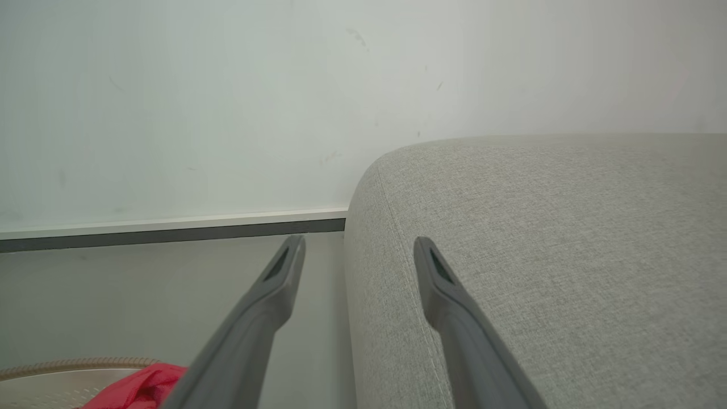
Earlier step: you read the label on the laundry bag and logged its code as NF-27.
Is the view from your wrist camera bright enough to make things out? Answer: Yes, the scene is evenly lit and the main surfaces are easy to make out.
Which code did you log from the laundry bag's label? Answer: NF-27
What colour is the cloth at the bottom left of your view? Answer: It is a bright pinkish red.
Compare the depth of the pale wall at 227,102 and the clothing at 142,387; which is closer to the camera? Answer: the clothing
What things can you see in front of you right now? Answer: I can see a wall with a dark strip along its base, the floor, a large upholstered piece, part of a basket-like container with cloth in it, and my two gripper fingers.
At what distance from the camera does the baseboard at 171,227 appear? Answer: 25.2 inches
